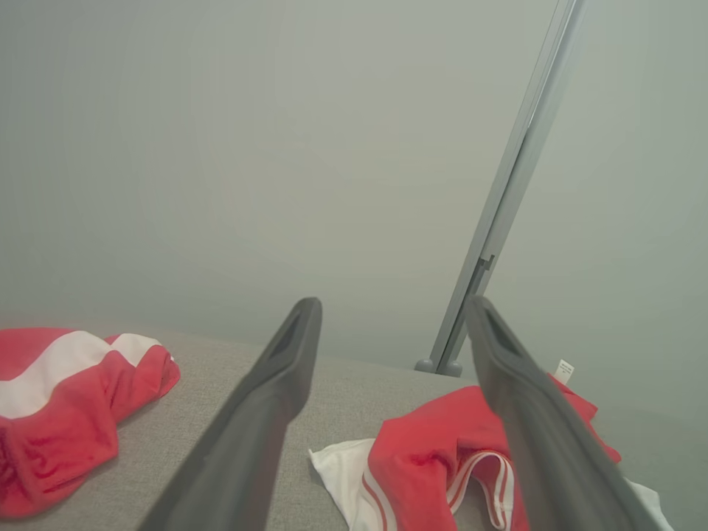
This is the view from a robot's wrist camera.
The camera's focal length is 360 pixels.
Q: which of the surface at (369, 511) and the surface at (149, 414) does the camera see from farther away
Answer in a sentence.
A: Between the surface at (369, 511) and the surface at (149, 414), the object deeper in the scene is the surface at (149, 414).
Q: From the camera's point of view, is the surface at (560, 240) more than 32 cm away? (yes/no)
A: Yes.
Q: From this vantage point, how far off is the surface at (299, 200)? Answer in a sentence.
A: Seen from the camera, the surface at (299, 200) lies at a depth of 65.6 cm.
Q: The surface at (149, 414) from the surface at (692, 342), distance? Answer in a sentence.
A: A straight line from the surface at (149, 414) to the surface at (692, 342) would be 115.9 cm long.
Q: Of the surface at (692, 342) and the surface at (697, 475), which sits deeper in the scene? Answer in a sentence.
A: Measured from the camera, the farther of the surface at (692, 342) and the surface at (697, 475) is the surface at (692, 342).
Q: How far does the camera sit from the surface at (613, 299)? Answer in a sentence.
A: From the lens, the surface at (613, 299) is about 76.6 cm away.
